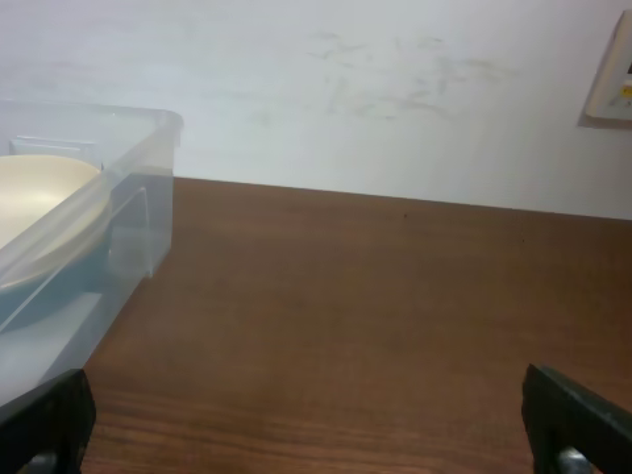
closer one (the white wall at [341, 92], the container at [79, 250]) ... the container
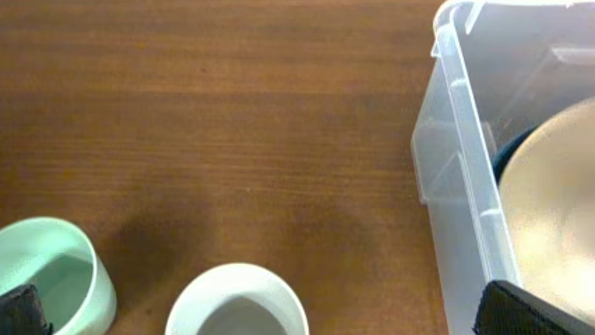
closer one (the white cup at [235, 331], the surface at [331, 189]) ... the white cup at [235, 331]
